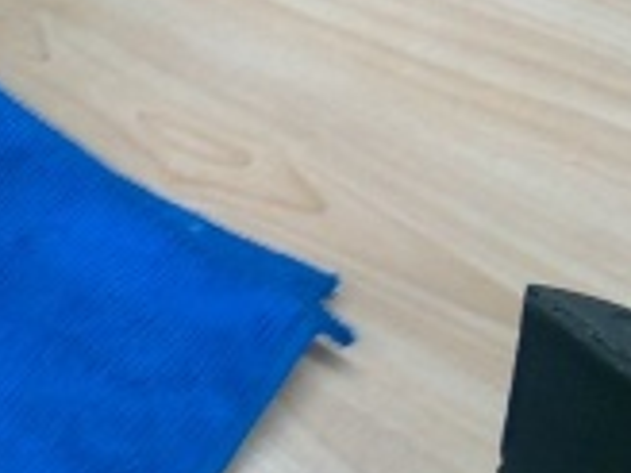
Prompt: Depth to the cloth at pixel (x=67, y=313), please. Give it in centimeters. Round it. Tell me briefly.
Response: About 20 cm from the camera.

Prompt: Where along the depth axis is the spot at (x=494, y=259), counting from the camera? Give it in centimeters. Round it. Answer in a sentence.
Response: The spot at (x=494, y=259) sits about 23 cm away.

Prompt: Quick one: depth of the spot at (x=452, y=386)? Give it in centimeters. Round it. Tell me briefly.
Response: Roughly 20 cm from the viewpoint.

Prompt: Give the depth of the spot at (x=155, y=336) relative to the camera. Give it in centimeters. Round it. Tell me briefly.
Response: 20 cm from the camera.

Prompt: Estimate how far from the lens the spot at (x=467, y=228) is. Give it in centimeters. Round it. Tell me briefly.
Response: 23 cm, roughly.

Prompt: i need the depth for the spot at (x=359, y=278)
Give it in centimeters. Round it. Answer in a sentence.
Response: The spot at (x=359, y=278) sits about 22 cm away.

